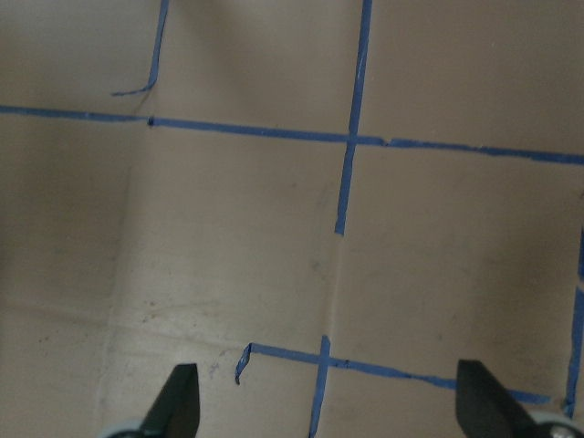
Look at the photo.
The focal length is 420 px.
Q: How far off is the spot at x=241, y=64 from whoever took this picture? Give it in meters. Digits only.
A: 0.484
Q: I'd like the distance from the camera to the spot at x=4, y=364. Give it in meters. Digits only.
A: 0.513
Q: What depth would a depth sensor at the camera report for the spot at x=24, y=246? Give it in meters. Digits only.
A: 0.518
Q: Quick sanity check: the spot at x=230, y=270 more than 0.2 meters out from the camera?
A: yes
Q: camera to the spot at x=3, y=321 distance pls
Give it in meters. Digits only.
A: 0.516
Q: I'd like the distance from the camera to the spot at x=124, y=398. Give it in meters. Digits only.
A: 0.483
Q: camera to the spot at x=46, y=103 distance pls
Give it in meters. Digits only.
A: 0.526
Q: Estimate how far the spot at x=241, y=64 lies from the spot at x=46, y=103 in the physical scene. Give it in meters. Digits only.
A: 0.254
